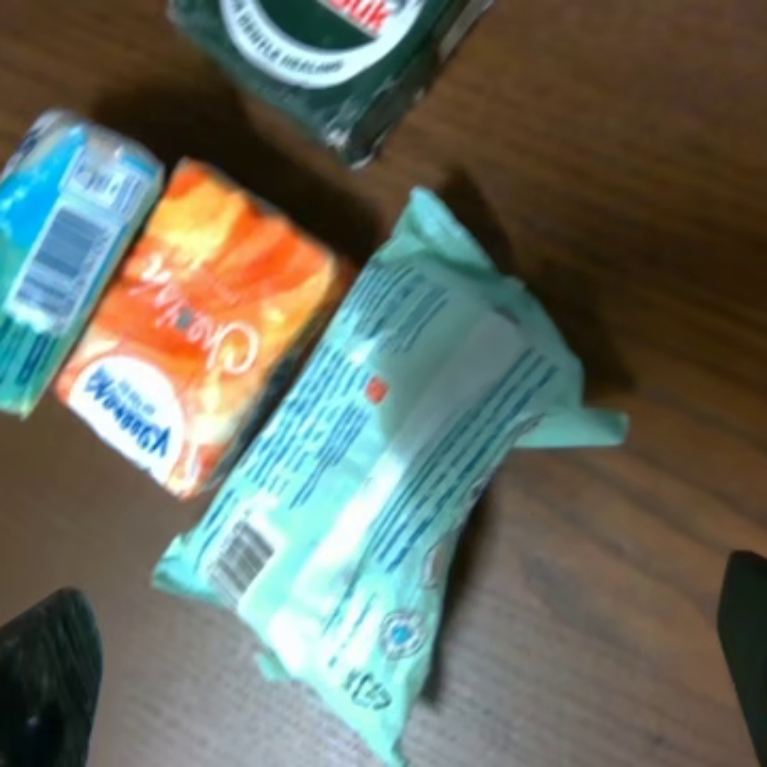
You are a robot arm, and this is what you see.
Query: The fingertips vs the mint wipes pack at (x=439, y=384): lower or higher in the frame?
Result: lower
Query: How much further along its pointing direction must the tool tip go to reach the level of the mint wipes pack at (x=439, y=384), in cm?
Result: 7.0 cm
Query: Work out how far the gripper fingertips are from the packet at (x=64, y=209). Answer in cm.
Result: 13.0 cm
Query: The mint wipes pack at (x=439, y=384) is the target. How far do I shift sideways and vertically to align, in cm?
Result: right: 1.1 cm, then up: 0.5 cm
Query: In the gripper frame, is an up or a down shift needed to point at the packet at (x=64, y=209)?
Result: up
